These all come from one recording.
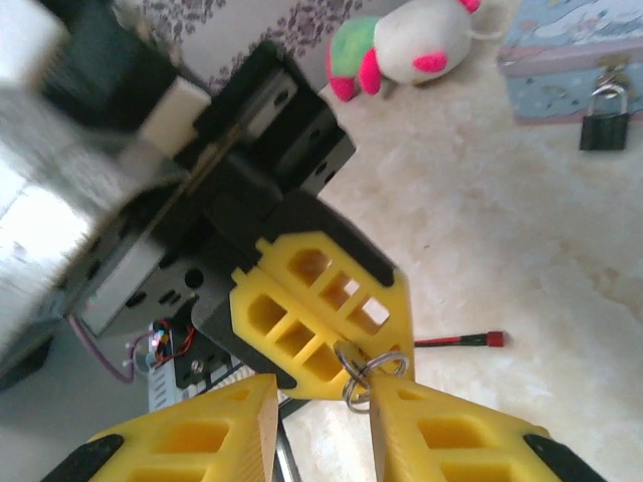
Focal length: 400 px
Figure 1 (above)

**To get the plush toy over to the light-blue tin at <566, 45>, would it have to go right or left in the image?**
right

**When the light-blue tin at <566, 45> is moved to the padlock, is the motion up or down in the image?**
down

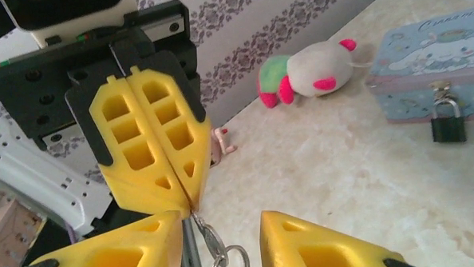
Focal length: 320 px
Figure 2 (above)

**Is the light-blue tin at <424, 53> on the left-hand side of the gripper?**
nope

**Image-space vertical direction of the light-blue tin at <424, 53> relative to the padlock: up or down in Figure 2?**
up

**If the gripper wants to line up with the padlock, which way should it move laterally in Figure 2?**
right

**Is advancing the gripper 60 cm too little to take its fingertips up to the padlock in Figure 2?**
nope

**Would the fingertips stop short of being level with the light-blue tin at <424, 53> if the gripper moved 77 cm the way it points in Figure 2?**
nope

